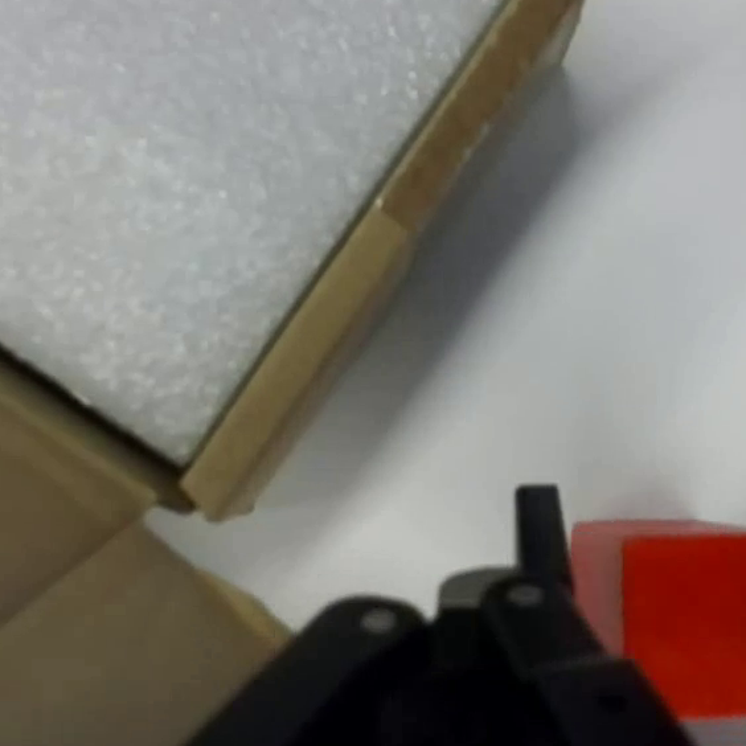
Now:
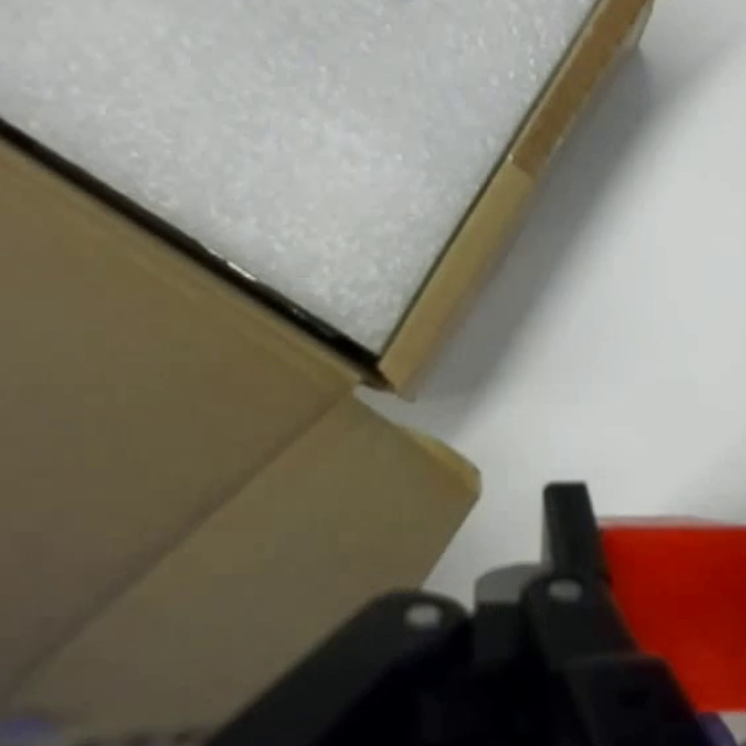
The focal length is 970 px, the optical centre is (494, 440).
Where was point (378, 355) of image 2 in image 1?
[183, 465]
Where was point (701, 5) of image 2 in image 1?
[642, 20]
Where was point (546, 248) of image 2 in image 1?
[436, 315]
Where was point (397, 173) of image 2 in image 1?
[219, 217]
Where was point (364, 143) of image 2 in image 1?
[174, 172]
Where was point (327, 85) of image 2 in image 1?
[125, 89]
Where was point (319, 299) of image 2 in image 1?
[101, 386]
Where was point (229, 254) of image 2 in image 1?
out of view
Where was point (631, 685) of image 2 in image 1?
on the gripper
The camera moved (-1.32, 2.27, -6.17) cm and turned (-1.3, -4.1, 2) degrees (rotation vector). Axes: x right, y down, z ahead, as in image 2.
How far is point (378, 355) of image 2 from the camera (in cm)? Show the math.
Match in image 1: (183, 465)
Lens distortion: small
With the camera's turn undone = (183, 465) rotated by (1.3, 4.1, -2) degrees = (259, 452)
Shift in x = 259 - 378 = -119 px
Pixels from centre = 259 - 494 = -235 px
Depth = (focal length × move right - pixels from centre × move ahead) / shift = (970 × (-1.32) - (-235) × (-6.17)) / (-119) = (-1280.4 - 1449.95) / (-119) = -2730.35 / (-119) = 22.9 cm
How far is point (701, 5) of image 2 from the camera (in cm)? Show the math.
Match in image 1: (642, 20)
Lens distortion: small
With the camera's turn undone = (642, 20) rotated by (1.3, 4.1, -2) degrees = (700, -18)
Shift in y = -18 - 5 = -23 px
Pixels from centre = -18 - 440 = -458 px
Depth = (focal length × move down - pixels from centre × move ahead) / shift = (970 × 2.27 - (-458) × (-6.17)) / (-23) = (2201.9 - 2825.86) / (-23) = -623.96 / (-23) = 27.1 cm
